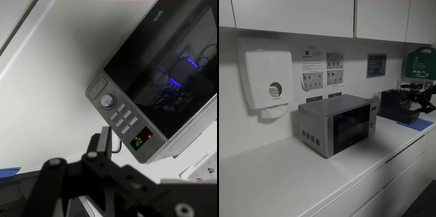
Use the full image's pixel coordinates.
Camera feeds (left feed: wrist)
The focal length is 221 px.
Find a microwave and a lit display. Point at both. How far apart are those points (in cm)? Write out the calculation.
Microwave: pixel (177, 69), depth: about 44.3 cm
Lit display: pixel (141, 139), depth: about 44.5 cm
Offset across the image: about 15.8 cm
Depth offset = 44.5 - 44.3 = 0.2 cm
Total distance = sqrt(offset across the image^2 + depth offset^2) = sqrt(15.8^2 + 0.2^2) = 15.8 cm
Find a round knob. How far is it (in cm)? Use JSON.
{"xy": [107, 101], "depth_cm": 48.4}
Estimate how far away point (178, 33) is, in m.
0.458
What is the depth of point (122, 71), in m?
0.490
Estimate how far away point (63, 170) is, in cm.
10.3
